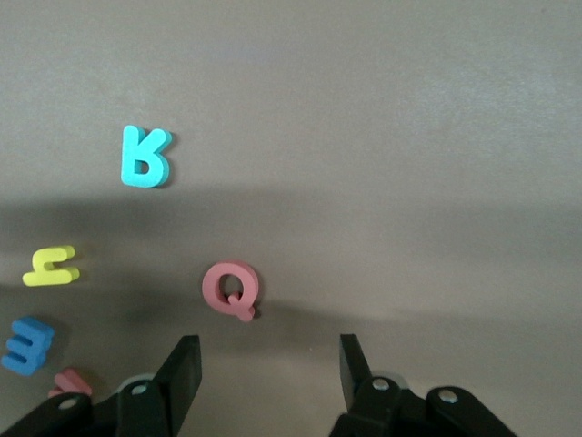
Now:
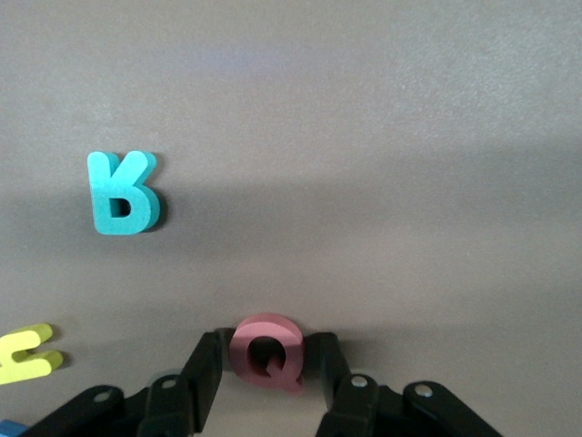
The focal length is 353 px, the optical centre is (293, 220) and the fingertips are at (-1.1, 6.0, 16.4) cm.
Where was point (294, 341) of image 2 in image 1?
[251, 281]
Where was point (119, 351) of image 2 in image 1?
[123, 274]
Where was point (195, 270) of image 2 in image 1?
[188, 222]
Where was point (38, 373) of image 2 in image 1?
[61, 281]
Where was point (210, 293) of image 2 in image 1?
[196, 240]
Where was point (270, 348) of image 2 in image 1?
[232, 283]
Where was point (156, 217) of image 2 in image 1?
[166, 178]
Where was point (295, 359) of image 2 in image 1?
[250, 294]
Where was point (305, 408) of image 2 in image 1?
[253, 330]
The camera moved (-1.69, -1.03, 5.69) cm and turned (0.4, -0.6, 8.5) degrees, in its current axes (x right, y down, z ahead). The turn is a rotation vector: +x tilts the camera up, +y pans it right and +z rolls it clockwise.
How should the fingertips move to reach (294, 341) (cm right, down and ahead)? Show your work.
Match in image 1: (251, 281)
Lens distortion: small
With the camera's turn undone = (251, 281) rotated by (-0.4, 0.6, -8.5) degrees = (264, 289)
Disparity in y = 289 − 341 = -52 px
Pixels from centre = 289 − 220 = 69 px
Depth = (focal length × move down − pixels from centre × move ahead) ÷ disparity = (353 × (-1.03) − 69 × 5.69) ÷ (-52) = (-363.59 − 392.61) ÷ (-52) = -756.2 ÷ (-52) = 14.5 cm
Right of the camera = (x − centre x) × depth ÷ focal length = (294 − 293) × 14.5 ÷ 353 = 0.0 cm
Down from the camera = (y − centre y) × depth ÷ focal length = (341 − 220) × 14.5 ÷ 353 = 5.0 cm
Offset = (right, down, depth) − fingertips = (0.0, 5.0, 14.5) − (-1.1, 6.0, 16.4) = (1.1, -1.0, -1.9) cm
Would the fingertips close on that exact spot? maybe
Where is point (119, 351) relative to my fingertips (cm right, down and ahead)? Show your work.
Match in image 1: (123, 274)
Lens distortion: small
With the camera's turn undone = (123, 274) rotated by (-0.4, 0.6, -8.5) degrees = (137, 300)
Disparity in y = 300 − 351 = -51 px
Pixels from centre = 300 − 220 = 80 px
Depth = (focal length × move down − pixels from centre × move ahead) ÷ disparity = (353 × (-1.03) − 80 × 5.69) ÷ (-51) = (-363.59 − 455.2) ÷ (-51) = -818.79 ÷ (-51) = 16.1 cm
Right of the camera = (x − centre x) × depth ÷ focal length = (119 − 293) × 16.1 ÷ 353 = -7.9 cm
Down from the camera = (y − centre y) × depth ÷ focal length = (351 − 220) × 16.1 ÷ 353 = 6.0 cm
Offset = (right, down, depth) − fingertips = (-7.9, 6.0, 16.1) − (-1.1, 6.0, 16.4) = (-6.8, 0.0, -0.3) cm
Would the fingertips close on that exact spot? no
